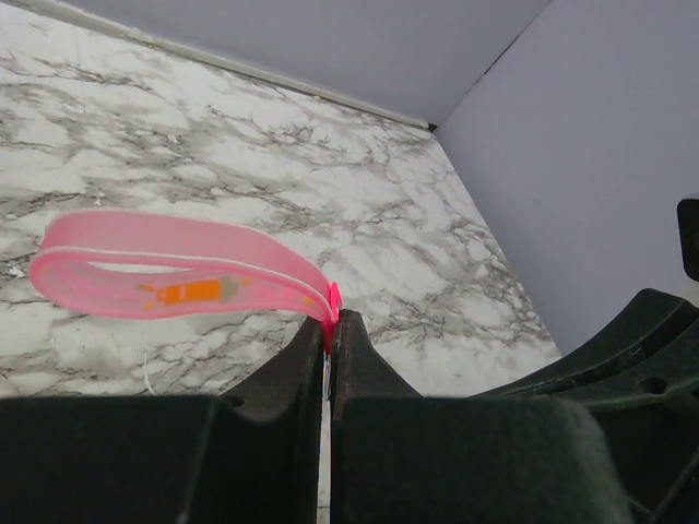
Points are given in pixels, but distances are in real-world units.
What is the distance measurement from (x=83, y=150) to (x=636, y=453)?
43.8 centimetres

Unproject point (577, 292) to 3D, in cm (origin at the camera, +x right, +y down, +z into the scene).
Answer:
(35.1, 3.8, 66.9)

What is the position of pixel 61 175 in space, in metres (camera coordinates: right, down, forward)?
(-0.238, -0.076, 0.346)

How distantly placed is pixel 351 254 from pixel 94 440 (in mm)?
466

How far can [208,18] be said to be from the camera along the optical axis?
533 mm

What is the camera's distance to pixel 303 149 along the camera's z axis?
0.557m

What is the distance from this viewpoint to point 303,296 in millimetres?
124

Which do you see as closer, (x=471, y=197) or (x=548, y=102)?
(x=548, y=102)

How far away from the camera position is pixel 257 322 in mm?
375

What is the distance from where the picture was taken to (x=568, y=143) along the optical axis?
680 millimetres

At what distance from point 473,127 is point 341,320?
30.51 inches

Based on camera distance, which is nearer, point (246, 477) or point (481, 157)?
point (246, 477)

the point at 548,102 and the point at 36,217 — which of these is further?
the point at 548,102

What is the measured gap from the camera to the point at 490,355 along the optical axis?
0.541 metres

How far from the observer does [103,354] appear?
0.292m

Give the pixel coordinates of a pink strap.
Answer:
(164, 273)

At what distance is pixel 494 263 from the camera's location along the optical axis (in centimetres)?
67.9

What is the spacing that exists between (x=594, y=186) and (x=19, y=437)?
0.747 meters
